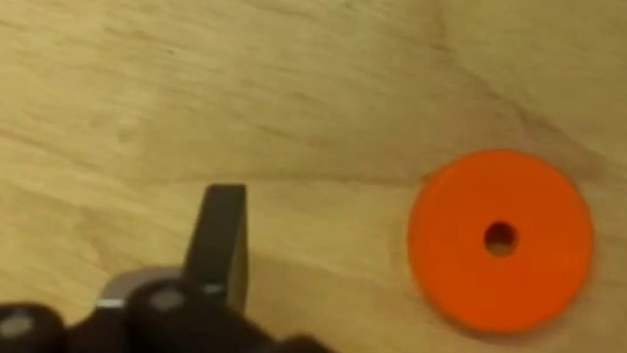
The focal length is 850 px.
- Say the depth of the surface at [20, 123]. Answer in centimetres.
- 18.3 centimetres
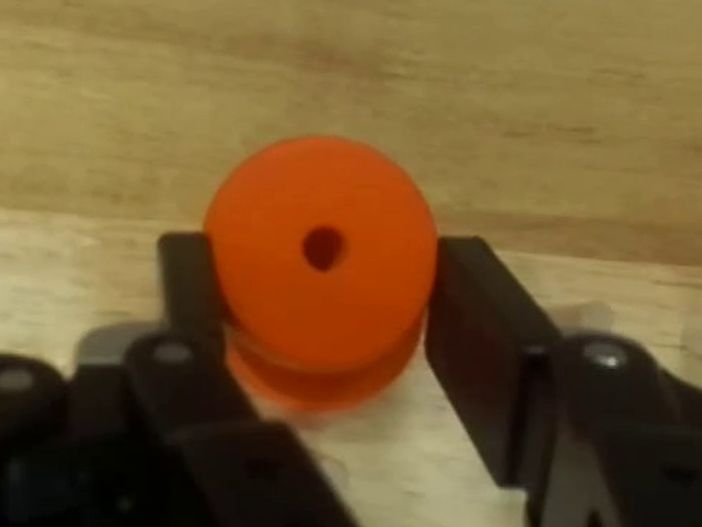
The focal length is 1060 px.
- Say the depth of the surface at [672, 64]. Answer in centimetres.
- 23.3 centimetres
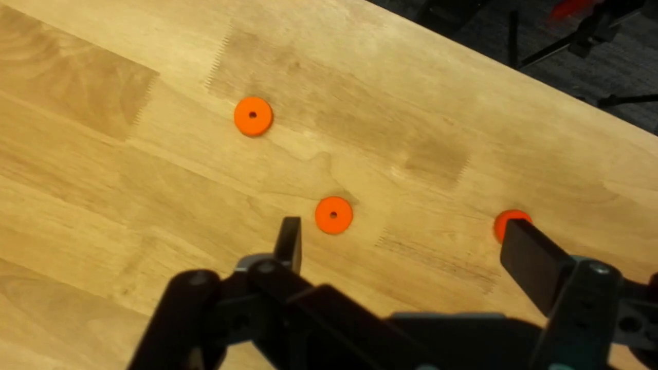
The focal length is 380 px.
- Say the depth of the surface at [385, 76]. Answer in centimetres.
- 37.6 centimetres
